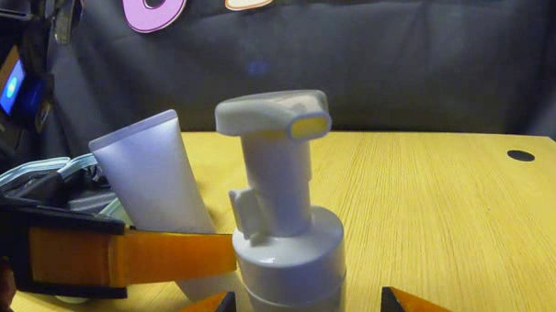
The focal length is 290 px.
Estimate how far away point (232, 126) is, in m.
0.089
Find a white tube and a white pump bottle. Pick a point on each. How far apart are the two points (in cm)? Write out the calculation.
White tube: at (141, 154), depth ≈ 14.9 cm
White pump bottle: at (289, 237), depth ≈ 11.2 cm
Gap across the image ≈ 9.6 cm
Depth gap = 14.9 - 11.2 = 3.7 cm
Distance = √(gap across the image² + depth gap²) = √(9.6² + 3.7²) = 10.3 cm
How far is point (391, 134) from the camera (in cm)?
64.2
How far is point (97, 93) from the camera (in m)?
0.787
